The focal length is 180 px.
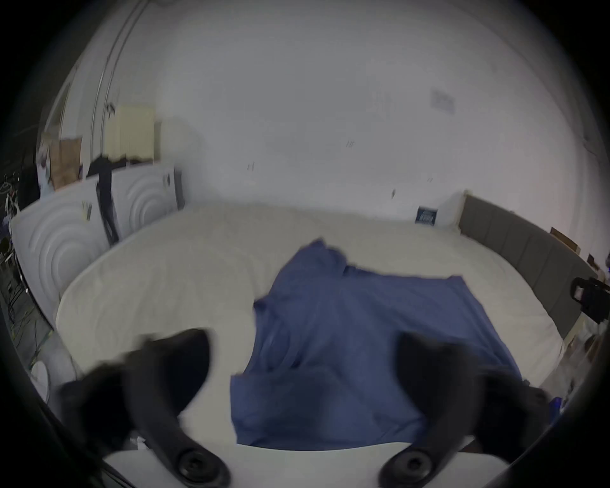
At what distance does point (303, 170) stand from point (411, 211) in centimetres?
80.6

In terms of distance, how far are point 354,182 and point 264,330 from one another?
1.05 meters

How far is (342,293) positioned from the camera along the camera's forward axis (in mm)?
417

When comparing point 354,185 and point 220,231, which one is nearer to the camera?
point 220,231

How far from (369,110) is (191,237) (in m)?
1.21

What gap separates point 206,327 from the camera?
0.981 ft

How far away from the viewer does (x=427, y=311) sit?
0.37 metres

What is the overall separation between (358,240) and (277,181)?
69.9 centimetres

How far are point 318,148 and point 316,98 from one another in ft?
1.11

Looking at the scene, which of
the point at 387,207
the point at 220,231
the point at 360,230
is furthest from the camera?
the point at 387,207

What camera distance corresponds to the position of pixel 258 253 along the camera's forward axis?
569 mm

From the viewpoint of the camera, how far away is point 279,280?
438 millimetres

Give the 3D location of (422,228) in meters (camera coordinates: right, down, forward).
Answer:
(0.753, -0.107, 1.003)

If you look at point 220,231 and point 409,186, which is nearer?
point 220,231

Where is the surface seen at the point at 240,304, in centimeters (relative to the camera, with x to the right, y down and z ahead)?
(-14.2, 13.1, 37.1)

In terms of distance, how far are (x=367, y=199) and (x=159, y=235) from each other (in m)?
1.20

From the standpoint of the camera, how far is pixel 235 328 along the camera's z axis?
312 millimetres

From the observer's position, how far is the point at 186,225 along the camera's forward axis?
0.73m

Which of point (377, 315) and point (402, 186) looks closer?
point (377, 315)

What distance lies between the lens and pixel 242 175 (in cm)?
114.1

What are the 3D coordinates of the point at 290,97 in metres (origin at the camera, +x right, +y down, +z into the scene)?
(-0.095, -0.931, 0.895)

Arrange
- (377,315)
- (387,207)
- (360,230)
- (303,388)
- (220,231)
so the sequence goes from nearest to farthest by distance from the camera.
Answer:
(303,388) → (377,315) → (220,231) → (360,230) → (387,207)

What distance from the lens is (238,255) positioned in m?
0.55
